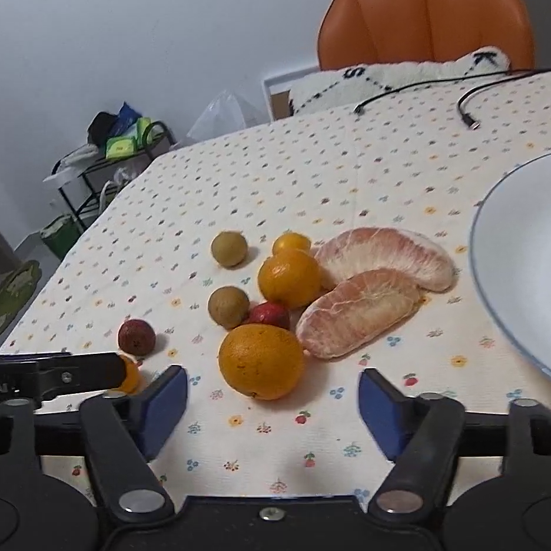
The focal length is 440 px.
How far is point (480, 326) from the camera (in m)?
0.213
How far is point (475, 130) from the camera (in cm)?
37.6
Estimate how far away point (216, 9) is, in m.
1.542
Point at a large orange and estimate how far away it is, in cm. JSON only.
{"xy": [260, 360], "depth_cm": 20.9}
